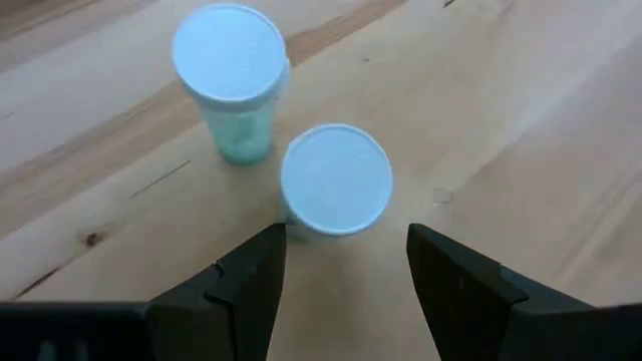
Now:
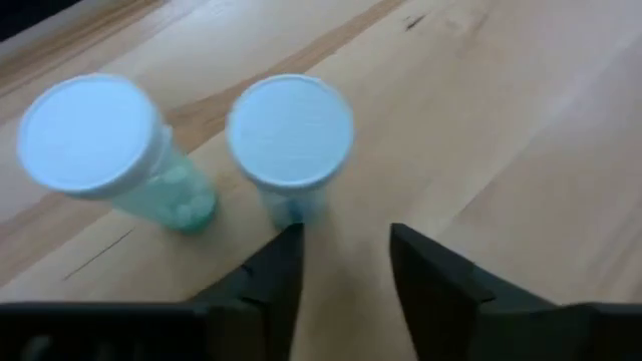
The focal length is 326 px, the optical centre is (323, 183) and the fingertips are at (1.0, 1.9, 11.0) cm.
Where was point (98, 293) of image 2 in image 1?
[154, 215]
